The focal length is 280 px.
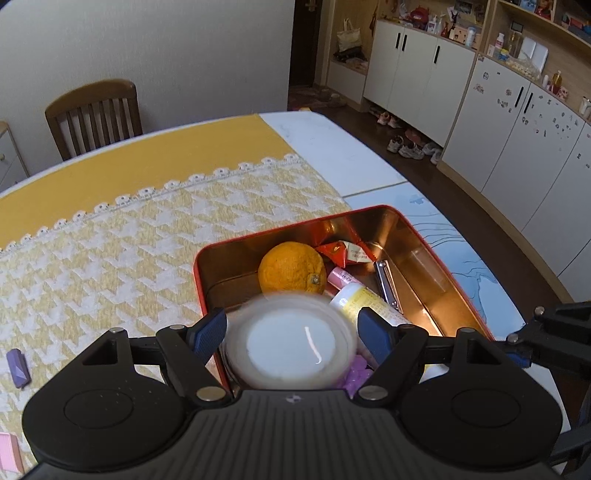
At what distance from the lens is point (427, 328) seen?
224 mm

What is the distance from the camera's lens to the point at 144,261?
25.7 cm

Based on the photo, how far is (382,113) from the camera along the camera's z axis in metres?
2.21

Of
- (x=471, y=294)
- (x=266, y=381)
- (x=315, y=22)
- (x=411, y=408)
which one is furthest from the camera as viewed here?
(x=315, y=22)

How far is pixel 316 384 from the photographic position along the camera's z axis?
117mm

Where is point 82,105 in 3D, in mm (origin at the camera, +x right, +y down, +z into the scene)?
(-788, -530, 710)

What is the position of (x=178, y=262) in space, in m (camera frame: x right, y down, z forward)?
(-0.115, 0.016, 0.261)

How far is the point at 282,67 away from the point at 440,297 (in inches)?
48.25

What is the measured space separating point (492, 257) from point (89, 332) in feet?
5.76

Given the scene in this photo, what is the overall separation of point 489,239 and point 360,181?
1.53 meters

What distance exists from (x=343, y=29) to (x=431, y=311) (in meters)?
3.06

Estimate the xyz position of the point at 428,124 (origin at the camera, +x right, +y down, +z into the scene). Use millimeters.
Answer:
(1031, -924, 1778)

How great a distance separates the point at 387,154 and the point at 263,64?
3.983ft

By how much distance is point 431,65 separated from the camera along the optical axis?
150.5 centimetres

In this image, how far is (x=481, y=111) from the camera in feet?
4.34

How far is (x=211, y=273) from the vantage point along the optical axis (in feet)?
0.70

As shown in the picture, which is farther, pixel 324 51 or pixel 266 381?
pixel 324 51

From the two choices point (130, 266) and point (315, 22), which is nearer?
point (130, 266)

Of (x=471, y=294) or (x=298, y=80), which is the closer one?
(x=471, y=294)

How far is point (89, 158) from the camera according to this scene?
0.38m

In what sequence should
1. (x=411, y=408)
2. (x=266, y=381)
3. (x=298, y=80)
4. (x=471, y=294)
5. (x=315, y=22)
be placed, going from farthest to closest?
(x=298, y=80), (x=315, y=22), (x=471, y=294), (x=266, y=381), (x=411, y=408)

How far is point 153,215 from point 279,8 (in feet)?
3.62

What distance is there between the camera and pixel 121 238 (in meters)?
0.27
